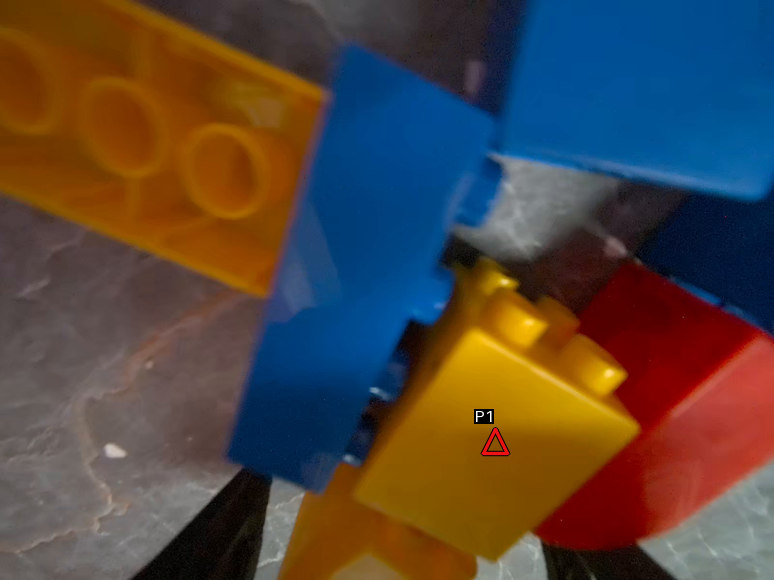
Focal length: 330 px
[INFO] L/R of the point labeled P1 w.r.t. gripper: right
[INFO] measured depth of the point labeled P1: 5.3 cm
